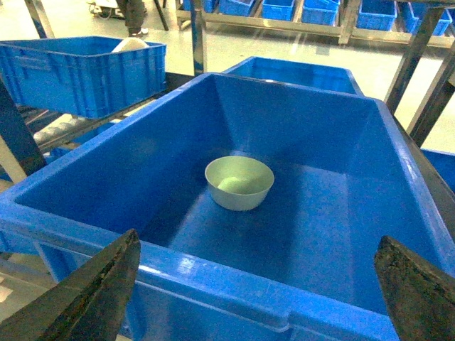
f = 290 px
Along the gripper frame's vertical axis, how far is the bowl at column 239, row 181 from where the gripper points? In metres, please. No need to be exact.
Down by 0.21 metres.
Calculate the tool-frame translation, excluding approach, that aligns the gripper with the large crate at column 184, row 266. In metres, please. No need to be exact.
Left by 0.04 metres and down by 0.07 metres.
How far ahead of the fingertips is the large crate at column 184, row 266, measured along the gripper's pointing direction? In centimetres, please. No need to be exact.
5 centimetres.
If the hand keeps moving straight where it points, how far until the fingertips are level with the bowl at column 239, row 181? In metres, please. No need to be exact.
0.39 metres.
